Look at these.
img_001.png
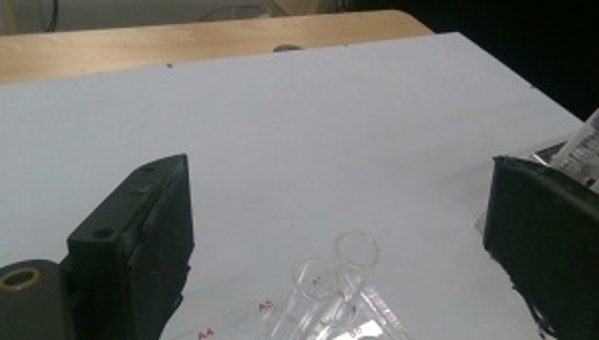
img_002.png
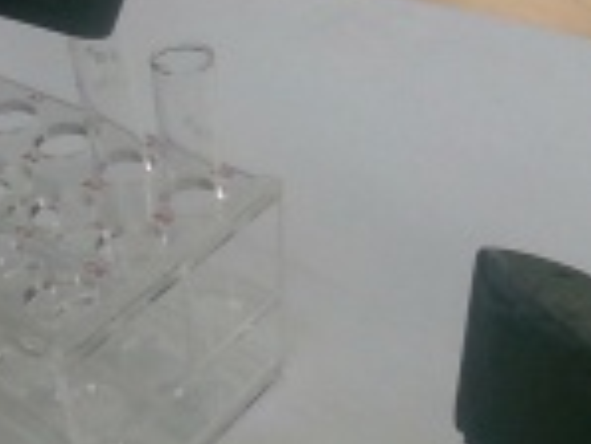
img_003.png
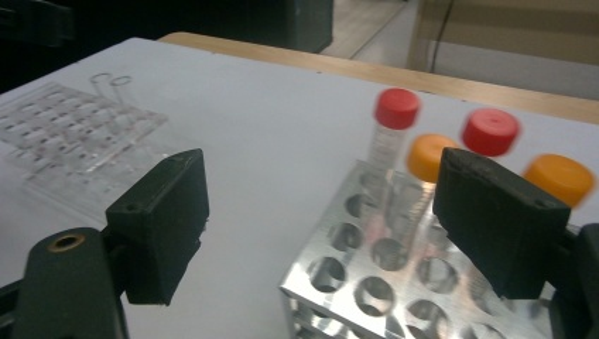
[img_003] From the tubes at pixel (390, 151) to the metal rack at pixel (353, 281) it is 69 millimeters.
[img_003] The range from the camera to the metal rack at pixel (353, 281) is 144 millimeters.
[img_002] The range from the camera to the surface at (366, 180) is 350 millimeters.
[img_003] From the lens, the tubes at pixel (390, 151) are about 163 millimeters away.
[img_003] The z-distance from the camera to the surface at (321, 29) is 1916 millimeters.
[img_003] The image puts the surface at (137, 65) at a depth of 505 millimeters.
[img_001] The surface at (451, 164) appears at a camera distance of 371 millimeters.
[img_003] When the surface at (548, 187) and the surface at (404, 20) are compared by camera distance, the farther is the surface at (404, 20).
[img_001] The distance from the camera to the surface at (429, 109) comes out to 427 millimeters.
